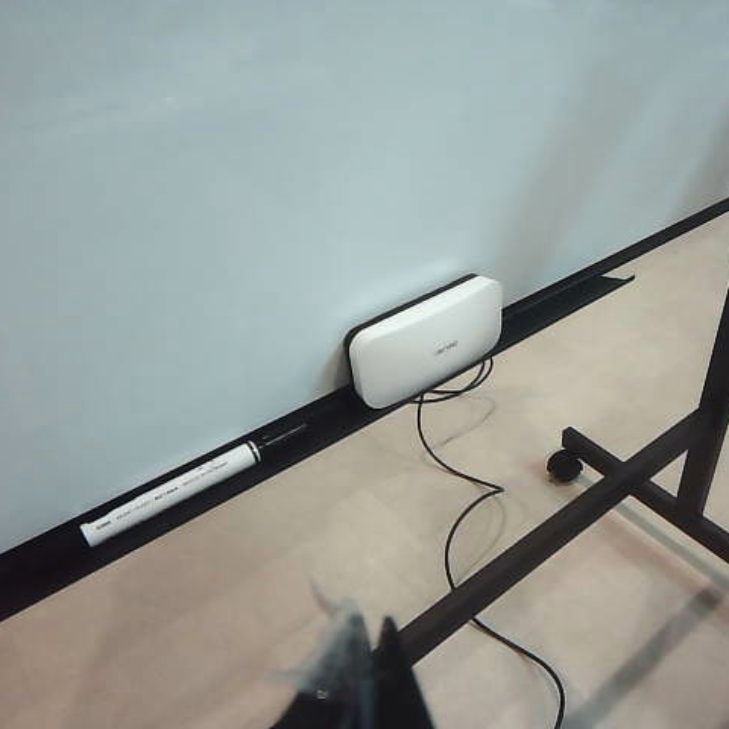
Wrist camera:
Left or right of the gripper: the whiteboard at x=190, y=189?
Left, as far as I can tell.

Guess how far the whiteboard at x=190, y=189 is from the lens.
Roughly 35.6 cm.

